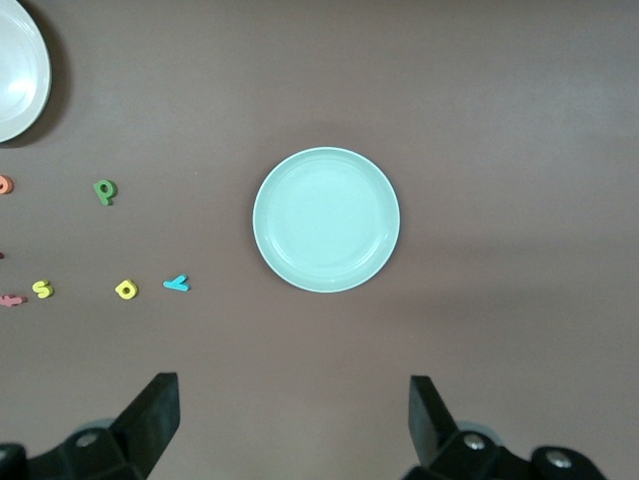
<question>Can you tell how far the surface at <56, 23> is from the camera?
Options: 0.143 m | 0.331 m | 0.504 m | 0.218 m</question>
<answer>0.504 m</answer>
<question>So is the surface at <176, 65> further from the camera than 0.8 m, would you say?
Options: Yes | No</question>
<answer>No</answer>
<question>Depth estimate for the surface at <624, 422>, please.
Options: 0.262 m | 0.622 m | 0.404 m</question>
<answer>0.622 m</answer>
